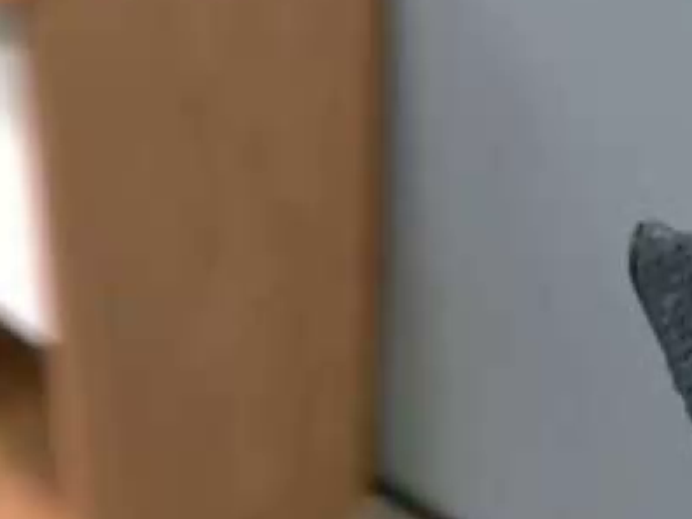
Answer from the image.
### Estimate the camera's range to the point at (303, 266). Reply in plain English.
Roughly 61.2 centimetres from the viewpoint.

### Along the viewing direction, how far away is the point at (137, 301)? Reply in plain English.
Close to 47.3 centimetres.

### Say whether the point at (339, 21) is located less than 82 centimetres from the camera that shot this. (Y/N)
Y

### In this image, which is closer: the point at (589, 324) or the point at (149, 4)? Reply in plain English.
The nearer one is the point at (149, 4).

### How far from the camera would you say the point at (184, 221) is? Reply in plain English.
It's 49.6 centimetres away.

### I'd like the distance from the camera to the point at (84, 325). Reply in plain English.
Roughly 44.1 centimetres from the viewpoint.

